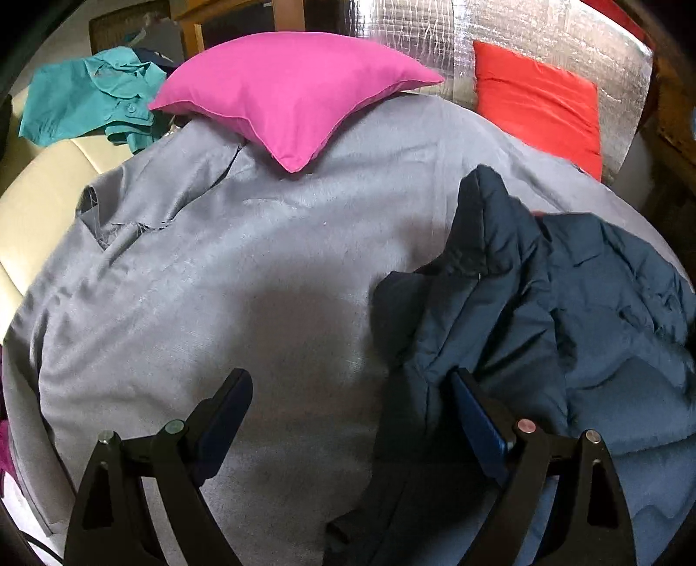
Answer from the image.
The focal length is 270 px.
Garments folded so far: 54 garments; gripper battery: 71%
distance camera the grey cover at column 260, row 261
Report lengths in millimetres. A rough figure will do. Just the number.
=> 222
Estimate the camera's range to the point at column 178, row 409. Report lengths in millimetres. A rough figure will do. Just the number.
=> 145
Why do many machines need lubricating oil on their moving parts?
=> Oil reduces friction between the parts, which limits wear and heat.
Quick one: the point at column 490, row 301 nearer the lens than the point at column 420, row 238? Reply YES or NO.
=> YES
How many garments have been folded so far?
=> 54 garments
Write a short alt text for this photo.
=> Gripper above fabric, clothing and cushions
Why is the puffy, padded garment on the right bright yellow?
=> It isn't yellow; it's dark navy blue.
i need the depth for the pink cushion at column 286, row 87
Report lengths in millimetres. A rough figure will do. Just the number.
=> 227
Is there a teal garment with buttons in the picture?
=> Yes, there is.
